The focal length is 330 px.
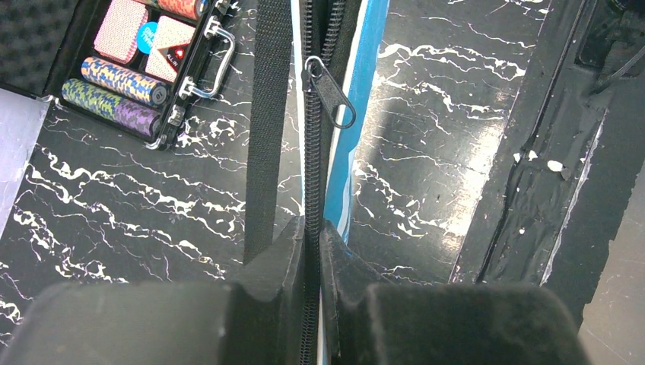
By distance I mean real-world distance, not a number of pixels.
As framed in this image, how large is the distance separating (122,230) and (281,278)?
53.3cm

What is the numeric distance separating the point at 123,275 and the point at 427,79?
1.771 feet

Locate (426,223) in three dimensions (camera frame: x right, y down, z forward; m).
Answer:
(0.144, 0.050, 0.431)

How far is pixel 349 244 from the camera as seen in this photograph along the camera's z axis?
17.65 inches

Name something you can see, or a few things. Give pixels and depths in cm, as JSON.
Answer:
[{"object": "black strap", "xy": [266, 114], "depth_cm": 13.7}]

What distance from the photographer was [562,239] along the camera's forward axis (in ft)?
1.303

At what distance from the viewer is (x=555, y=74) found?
413mm

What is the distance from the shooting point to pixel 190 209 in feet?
1.638

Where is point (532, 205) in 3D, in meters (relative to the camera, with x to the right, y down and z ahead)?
(0.271, 0.025, 0.410)

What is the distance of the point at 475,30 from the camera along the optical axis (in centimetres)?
43.4

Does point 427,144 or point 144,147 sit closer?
point 427,144

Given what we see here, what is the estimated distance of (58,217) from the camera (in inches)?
21.51

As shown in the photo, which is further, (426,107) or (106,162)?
(106,162)

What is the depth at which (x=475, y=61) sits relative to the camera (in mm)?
432

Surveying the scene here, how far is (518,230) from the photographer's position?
16.21 inches

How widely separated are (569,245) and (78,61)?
74.7 centimetres

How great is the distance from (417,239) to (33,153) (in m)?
0.652

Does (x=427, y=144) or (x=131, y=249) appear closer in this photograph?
(x=427, y=144)
